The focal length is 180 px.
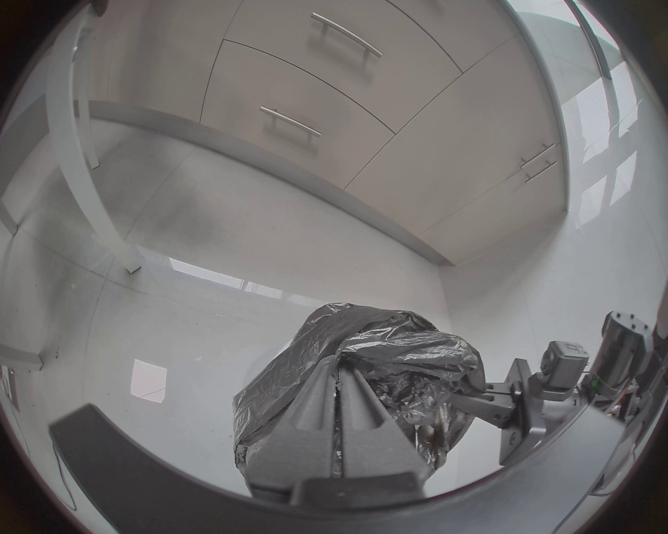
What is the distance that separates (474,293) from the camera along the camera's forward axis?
76.3 cm

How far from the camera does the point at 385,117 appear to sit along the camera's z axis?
1.091 ft

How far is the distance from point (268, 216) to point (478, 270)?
988 mm

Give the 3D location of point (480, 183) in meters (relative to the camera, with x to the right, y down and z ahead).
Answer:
(0.475, -0.269, 0.446)

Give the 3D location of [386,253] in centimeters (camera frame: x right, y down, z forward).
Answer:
(21.5, -5.6, 72.4)

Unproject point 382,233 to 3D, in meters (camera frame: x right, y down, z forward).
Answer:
(0.213, -0.150, 0.772)

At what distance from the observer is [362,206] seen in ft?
2.116

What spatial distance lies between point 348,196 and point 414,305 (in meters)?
0.505

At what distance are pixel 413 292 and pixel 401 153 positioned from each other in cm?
54.4

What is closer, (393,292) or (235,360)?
(235,360)

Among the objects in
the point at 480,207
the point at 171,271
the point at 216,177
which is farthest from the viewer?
the point at 480,207

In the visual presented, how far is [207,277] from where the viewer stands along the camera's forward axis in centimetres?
32.5

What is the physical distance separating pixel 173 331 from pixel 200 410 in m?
0.151

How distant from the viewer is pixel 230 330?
313 mm

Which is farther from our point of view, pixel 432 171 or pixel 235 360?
pixel 432 171

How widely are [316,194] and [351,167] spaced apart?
0.194 m

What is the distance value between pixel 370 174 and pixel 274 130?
0.284m

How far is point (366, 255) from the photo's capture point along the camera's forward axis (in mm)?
645

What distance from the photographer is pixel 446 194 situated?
508 millimetres

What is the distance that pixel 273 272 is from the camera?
41.9cm

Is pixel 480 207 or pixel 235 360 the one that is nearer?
pixel 235 360

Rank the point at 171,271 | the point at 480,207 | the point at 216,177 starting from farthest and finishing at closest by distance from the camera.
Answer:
1. the point at 480,207
2. the point at 216,177
3. the point at 171,271

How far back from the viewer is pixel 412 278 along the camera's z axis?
2.540ft
